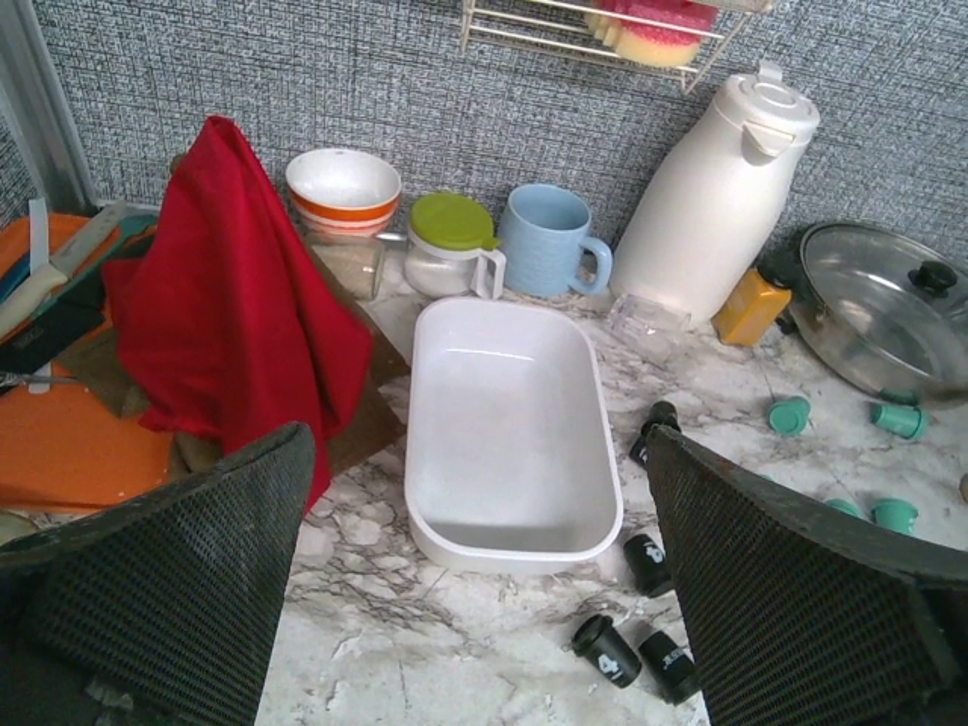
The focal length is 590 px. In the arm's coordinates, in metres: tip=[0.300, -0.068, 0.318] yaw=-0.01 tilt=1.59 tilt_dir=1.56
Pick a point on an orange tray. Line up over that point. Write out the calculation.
Orange tray: at (71, 457)
Spot straight below the gripper: (376, 700)
Error right in the picture: about -0.242 m
Error up in the picture: about 0.149 m
Picture right, in the arm's axes = (cos(yaw), sin(yaw)) = (cos(-0.01), sin(-0.01)) = (1.000, -0.010)
Picture up, in the arm's axes = (-sin(yaw), cos(yaw)) = (0.010, 1.000)
Move = error right * picture right + error up * picture up = -0.242 * (1.000, -0.010) + 0.149 * (0.010, 1.000) = (-0.241, 0.151) m
New position = tip + move = (0.300, -0.068) + (-0.241, 0.151) = (0.059, 0.083) m
Length of the move = sqrt((-0.241)^2 + 0.151^2) = 0.284 m
Lined up before moving (within 0.02 m)? 0.284 >= 0.02, so no
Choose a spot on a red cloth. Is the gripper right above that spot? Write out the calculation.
Red cloth: at (239, 347)
Spot straight below the gripper: (376, 700)
Error right in the picture: about -0.117 m
Error up in the picture: about 0.176 m
Picture right, in the arm's axes = (cos(yaw), sin(yaw)) = (cos(-0.01), sin(-0.01)) = (1.000, -0.010)
Picture up, in the arm's axes = (-sin(yaw), cos(yaw)) = (0.010, 1.000)
Move = error right * picture right + error up * picture up = -0.117 * (1.000, -0.010) + 0.176 * (0.010, 1.000) = (-0.115, 0.177) m
New position = tip + move = (0.300, -0.068) + (-0.115, 0.177) = (0.185, 0.109) m
Length of the move = sqrt((-0.115)^2 + 0.177^2) = 0.211 m
Lined up (within 0.02 m)? 0.211 >= 0.02, so no
